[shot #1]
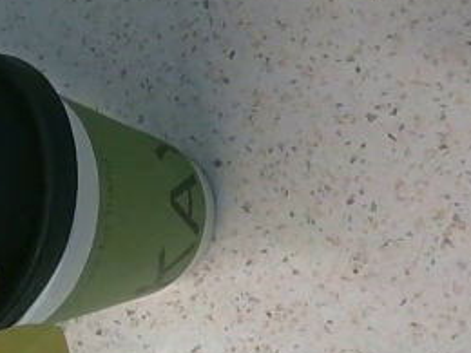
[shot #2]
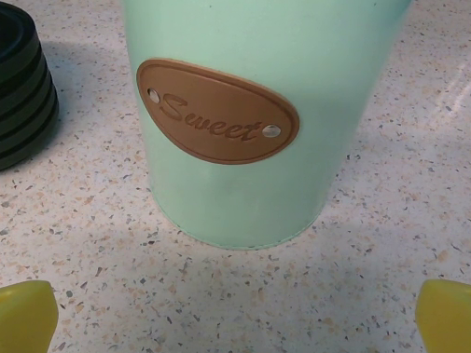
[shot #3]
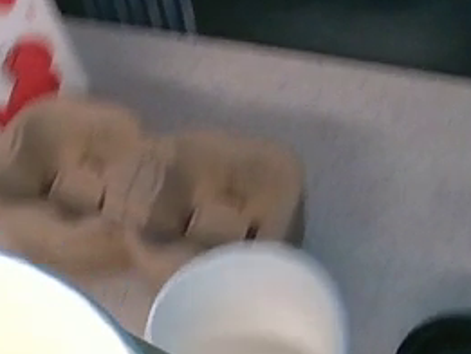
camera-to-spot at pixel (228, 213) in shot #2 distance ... 6 in
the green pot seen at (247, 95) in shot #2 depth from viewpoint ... 4 in
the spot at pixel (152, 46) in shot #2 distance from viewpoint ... 4 in
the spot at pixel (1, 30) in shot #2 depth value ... 8 in
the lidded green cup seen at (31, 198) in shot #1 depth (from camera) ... 8 in
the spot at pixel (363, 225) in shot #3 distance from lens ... 21 in
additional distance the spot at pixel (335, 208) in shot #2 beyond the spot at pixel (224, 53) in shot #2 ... 4 in
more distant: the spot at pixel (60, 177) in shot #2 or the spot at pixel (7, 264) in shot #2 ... the spot at pixel (60, 177) in shot #2
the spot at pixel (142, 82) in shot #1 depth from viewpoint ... 13 in
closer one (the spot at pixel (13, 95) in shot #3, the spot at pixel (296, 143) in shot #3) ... the spot at pixel (13, 95) in shot #3
